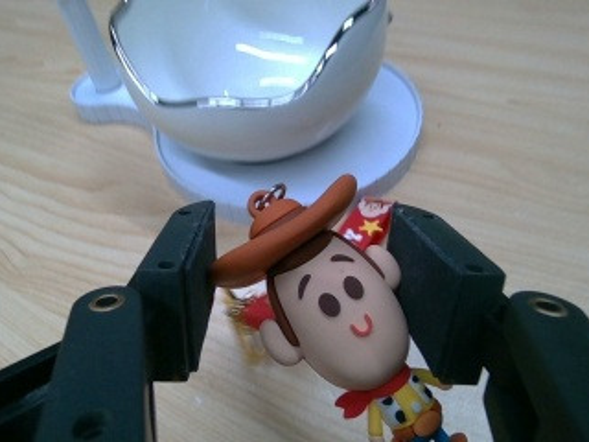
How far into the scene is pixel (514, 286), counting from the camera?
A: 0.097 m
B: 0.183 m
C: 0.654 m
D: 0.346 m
B
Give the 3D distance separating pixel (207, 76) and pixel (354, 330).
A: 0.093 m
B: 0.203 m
B
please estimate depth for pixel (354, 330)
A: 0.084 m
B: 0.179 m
A
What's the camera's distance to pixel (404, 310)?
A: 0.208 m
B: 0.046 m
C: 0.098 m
C
